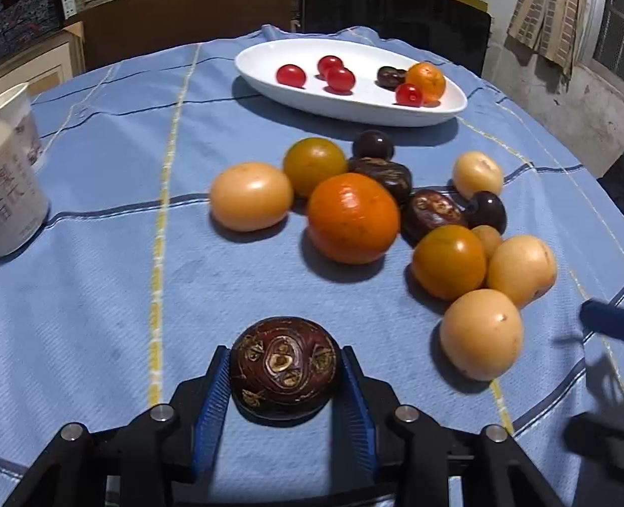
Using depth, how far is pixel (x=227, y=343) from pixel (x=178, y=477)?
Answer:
~74 millimetres
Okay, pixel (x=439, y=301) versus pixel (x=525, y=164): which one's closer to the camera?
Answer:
Pixel (x=439, y=301) sits closer.
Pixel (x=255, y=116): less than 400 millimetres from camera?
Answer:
yes
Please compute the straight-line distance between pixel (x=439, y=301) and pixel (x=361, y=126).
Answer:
Close to 177 millimetres.
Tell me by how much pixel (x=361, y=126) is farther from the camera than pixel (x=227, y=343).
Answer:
Pixel (x=361, y=126) is 134 millimetres farther back.
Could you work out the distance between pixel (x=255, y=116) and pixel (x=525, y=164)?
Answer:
Around 259 millimetres, point to point.
